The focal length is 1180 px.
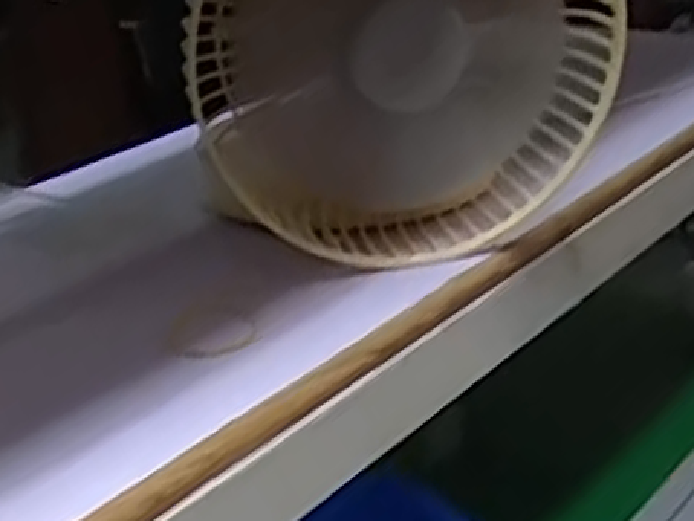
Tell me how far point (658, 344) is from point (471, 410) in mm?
194

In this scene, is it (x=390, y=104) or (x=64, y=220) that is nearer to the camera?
(x=390, y=104)

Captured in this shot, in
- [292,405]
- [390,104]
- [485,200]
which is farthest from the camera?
[485,200]

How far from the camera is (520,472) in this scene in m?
1.074

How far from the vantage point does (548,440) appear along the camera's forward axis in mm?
1053

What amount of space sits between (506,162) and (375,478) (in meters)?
0.188

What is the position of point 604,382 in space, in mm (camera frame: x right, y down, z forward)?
(217, 103, 1008)

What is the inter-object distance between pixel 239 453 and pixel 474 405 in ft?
2.212

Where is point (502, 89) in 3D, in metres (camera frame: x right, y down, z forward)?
(0.072, -0.079, 0.544)

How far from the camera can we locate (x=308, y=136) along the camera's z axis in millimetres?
542

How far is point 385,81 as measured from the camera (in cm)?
52.1

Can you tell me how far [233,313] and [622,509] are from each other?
2.095 feet

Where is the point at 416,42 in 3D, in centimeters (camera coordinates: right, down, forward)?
(3.1, -9.7, 52.1)

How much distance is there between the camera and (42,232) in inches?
23.20

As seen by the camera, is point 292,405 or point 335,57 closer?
point 292,405

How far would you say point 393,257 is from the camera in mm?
549

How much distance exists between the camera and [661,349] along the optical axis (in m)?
0.963

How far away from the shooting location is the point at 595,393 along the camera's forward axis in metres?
1.016

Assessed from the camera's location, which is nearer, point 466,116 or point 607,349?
point 466,116

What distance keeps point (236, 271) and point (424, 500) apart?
0.182 metres

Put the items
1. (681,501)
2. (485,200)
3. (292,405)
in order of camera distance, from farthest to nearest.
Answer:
(681,501)
(485,200)
(292,405)

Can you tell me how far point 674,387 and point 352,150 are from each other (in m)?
0.529

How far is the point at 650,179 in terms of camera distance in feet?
2.146
